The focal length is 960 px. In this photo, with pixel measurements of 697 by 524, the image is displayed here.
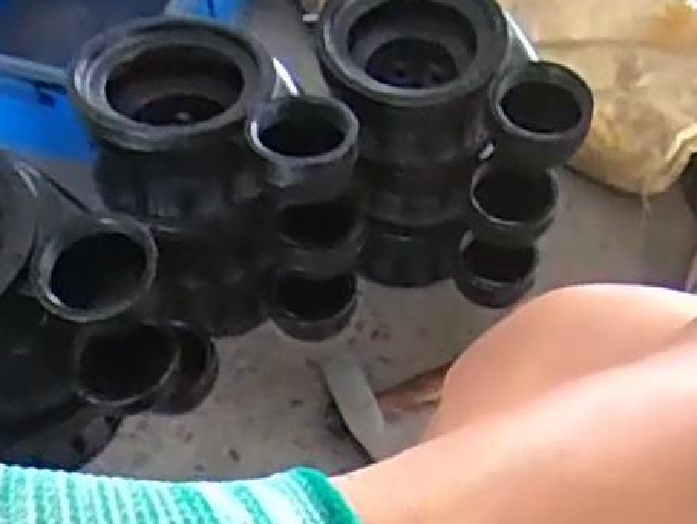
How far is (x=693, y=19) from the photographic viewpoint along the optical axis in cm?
99.5

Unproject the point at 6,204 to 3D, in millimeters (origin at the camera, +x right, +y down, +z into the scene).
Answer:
(-224, -38, 657)

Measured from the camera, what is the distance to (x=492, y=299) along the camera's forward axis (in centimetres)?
81.0

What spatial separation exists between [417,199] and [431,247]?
2.69 inches

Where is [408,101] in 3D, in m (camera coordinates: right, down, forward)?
(0.045, -0.119, 0.712)

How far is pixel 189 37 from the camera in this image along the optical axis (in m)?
0.75

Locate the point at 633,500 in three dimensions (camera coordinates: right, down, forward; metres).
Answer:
(0.054, 0.045, 0.176)

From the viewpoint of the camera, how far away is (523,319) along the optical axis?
35.5 cm

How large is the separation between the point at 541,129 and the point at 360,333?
30.3cm

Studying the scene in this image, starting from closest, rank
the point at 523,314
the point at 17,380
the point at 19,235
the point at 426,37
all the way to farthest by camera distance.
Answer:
1. the point at 523,314
2. the point at 19,235
3. the point at 17,380
4. the point at 426,37

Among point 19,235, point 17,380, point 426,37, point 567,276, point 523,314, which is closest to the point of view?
point 523,314

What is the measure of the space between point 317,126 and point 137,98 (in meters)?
0.17

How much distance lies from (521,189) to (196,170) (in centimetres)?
25.1

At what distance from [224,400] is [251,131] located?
0.31 m

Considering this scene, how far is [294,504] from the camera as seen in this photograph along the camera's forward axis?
6.00 inches

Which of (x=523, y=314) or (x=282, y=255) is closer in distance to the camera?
(x=523, y=314)

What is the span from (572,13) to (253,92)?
44.4cm

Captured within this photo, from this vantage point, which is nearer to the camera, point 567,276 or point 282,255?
point 282,255

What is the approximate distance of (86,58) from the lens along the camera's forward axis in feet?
2.26

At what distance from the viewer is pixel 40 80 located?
88.4 centimetres

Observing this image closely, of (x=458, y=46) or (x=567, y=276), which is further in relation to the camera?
(x=567, y=276)

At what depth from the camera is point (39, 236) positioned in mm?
613

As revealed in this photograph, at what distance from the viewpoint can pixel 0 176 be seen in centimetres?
65.6
